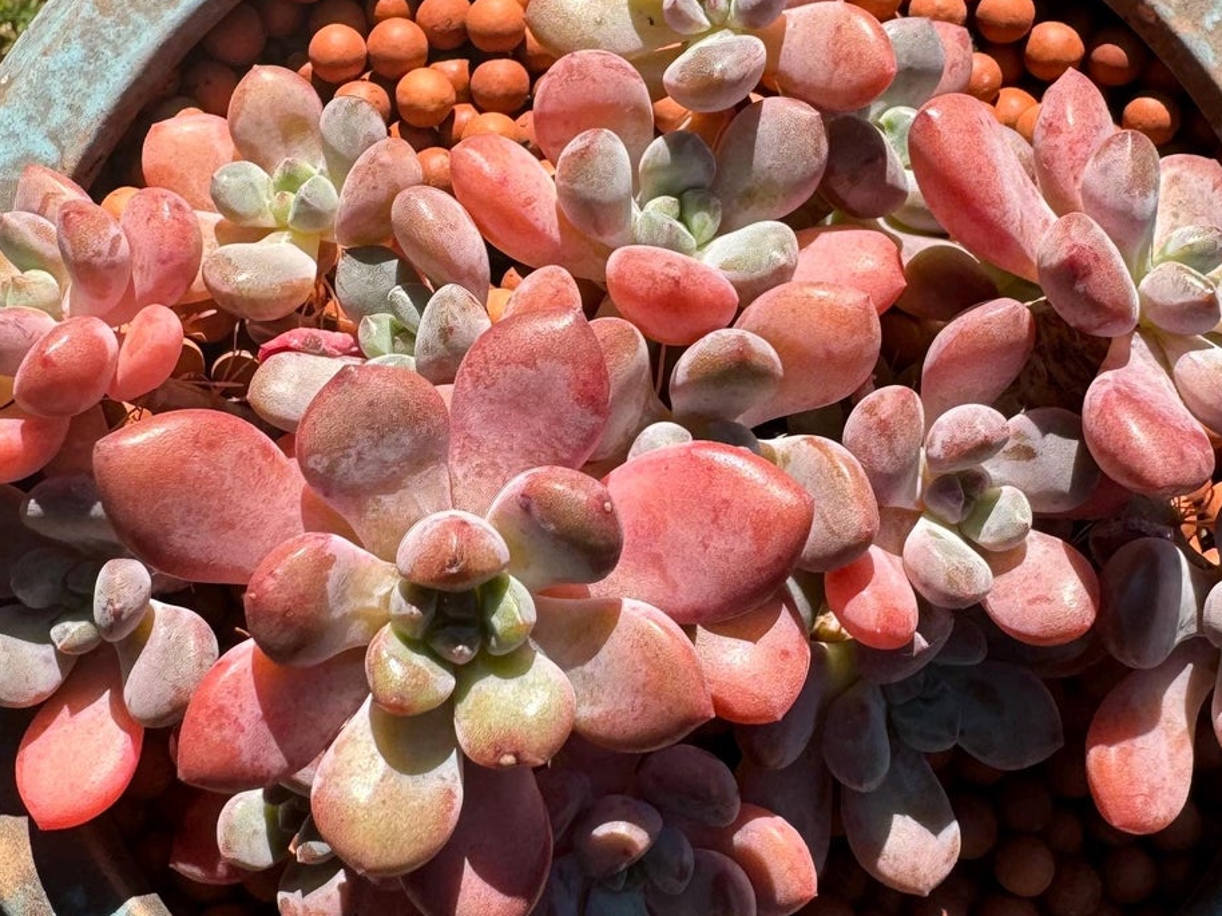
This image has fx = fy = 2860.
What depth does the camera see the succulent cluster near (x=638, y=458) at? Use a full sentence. Seen from the camera, the succulent cluster near (x=638, y=458) lies at a depth of 27.5 cm.
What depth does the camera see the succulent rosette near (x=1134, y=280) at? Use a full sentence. Seen from the camera, the succulent rosette near (x=1134, y=280) lies at a depth of 29.3 cm.
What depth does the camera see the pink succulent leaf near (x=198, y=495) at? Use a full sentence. Seen from the camera, the pink succulent leaf near (x=198, y=495) lies at a depth of 27.3 cm.
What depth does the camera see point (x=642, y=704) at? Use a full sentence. Seen from the camera, point (x=642, y=704) lies at a depth of 26.2 cm.
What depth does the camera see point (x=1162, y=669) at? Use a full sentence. Seen from the camera, point (x=1162, y=669) lies at a depth of 30.7 cm.
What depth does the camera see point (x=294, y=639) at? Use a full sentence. Seen from the camera, point (x=294, y=639) lies at a depth of 26.1 cm.
